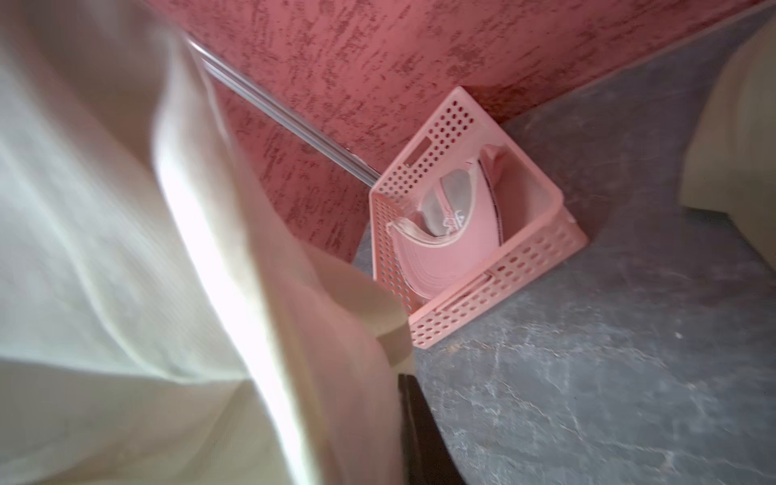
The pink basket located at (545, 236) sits 22.5 centimeters from the gripper's fingertips.
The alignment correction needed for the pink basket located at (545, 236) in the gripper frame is 15.0 centimeters right and 2.5 centimeters down.
